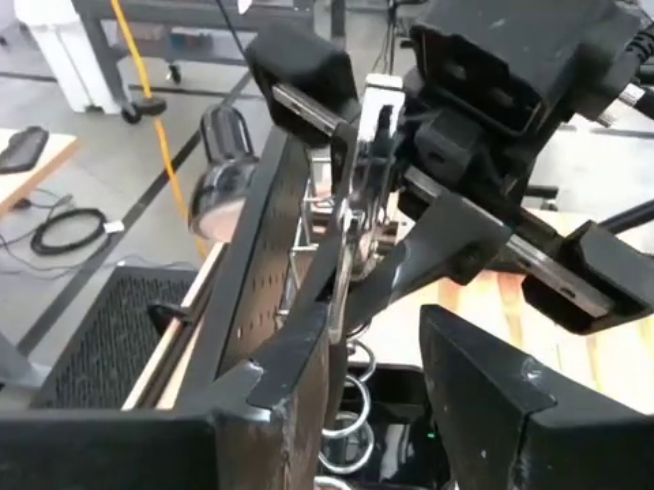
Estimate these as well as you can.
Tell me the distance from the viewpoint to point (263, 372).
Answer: 6.9cm
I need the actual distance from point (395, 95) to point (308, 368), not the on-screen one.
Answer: 8.2cm
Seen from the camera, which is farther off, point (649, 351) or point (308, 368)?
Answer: point (649, 351)
